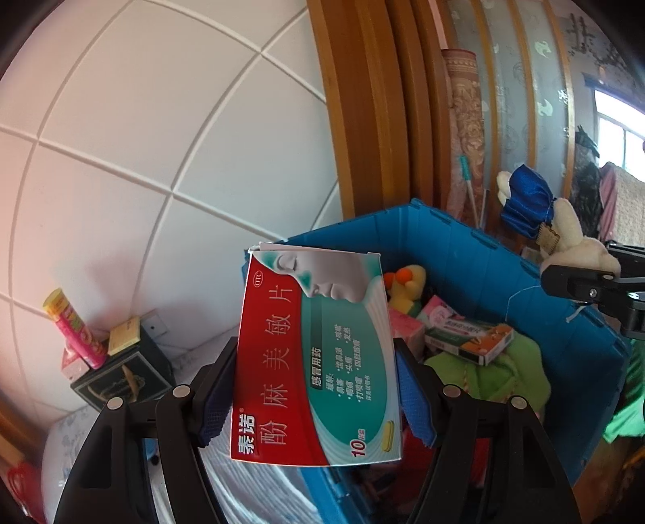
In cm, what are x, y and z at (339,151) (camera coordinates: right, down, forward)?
(5.6, -32.7, 60.2)

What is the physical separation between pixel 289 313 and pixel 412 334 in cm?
34.8

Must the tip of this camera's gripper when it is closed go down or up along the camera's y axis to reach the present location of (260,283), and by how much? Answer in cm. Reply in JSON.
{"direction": "up", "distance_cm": 3.1}

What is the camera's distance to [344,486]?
0.133 meters

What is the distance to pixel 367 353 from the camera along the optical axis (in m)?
0.102

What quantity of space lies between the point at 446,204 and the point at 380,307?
0.939m

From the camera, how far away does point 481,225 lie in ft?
3.838

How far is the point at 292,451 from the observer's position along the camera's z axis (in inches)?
3.06

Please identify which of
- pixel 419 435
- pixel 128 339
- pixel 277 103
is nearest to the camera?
pixel 419 435

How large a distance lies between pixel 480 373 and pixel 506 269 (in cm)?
17.9

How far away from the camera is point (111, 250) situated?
0.443m

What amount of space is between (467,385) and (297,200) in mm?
613

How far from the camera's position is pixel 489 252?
0.361 metres

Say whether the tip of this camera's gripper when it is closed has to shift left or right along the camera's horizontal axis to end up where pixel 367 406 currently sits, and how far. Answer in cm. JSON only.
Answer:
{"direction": "right", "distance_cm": 2.0}

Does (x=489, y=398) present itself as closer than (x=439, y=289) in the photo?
Yes

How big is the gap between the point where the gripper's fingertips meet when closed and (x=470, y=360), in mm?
302

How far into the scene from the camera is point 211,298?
0.656m

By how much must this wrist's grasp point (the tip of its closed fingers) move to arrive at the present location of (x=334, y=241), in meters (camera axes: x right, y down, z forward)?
(0.035, -0.105, 0.387)

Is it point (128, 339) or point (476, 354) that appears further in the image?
point (128, 339)

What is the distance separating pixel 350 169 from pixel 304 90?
267mm

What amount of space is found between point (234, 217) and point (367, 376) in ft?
1.944

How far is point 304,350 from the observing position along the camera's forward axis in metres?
0.102

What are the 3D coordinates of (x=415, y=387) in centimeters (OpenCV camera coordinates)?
(3.5, 4.1, 7.9)

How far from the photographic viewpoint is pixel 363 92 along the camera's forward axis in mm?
519

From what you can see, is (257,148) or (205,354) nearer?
(257,148)

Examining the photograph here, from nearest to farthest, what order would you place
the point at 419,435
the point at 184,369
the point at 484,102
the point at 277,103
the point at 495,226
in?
the point at 419,435 < the point at 277,103 < the point at 184,369 < the point at 484,102 < the point at 495,226

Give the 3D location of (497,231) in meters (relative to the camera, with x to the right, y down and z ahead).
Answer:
(1.053, -0.259, 1.170)
